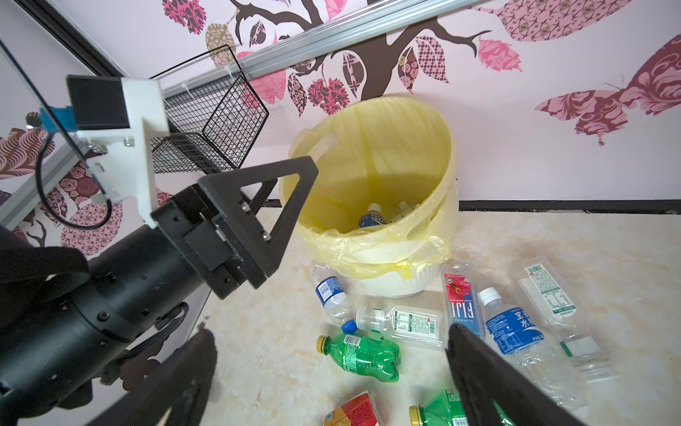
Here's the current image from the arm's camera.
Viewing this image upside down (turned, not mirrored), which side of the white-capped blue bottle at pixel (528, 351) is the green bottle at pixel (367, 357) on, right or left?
right
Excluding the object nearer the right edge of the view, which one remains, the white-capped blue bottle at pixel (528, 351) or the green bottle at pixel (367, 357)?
the green bottle
